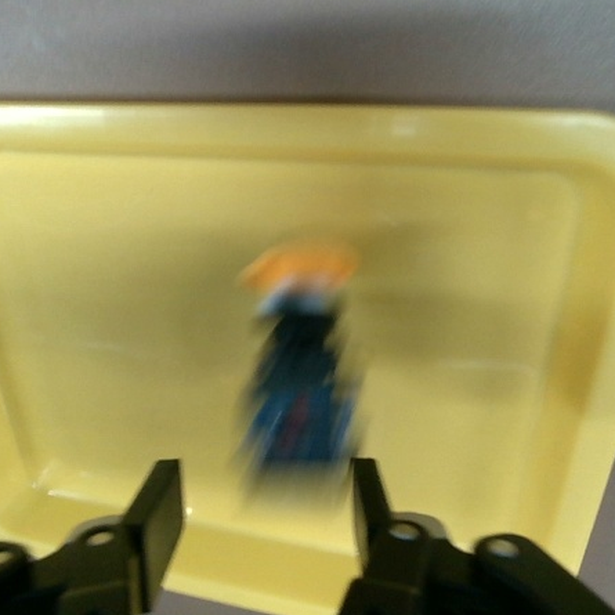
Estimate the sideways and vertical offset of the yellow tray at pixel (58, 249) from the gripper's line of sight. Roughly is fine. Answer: Slide 10 centimeters to the left and 7 centimeters up.
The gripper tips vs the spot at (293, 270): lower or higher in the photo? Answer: In the photo, the gripper tips appear lower than the spot at (293, 270).
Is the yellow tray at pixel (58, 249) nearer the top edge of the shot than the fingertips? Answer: Yes.
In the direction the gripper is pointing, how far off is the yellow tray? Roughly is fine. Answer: About 10 centimeters along the axis.
